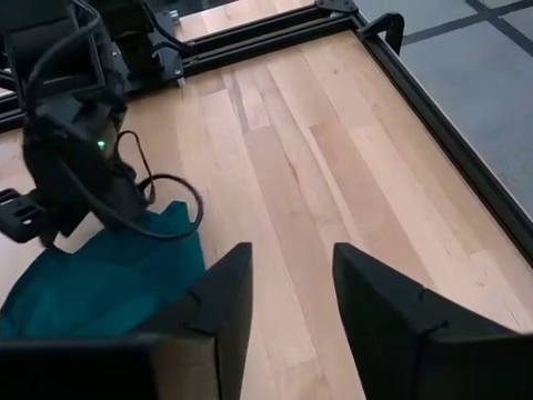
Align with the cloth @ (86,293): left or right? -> Left.
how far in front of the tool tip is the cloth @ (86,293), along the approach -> Roughly 255mm.
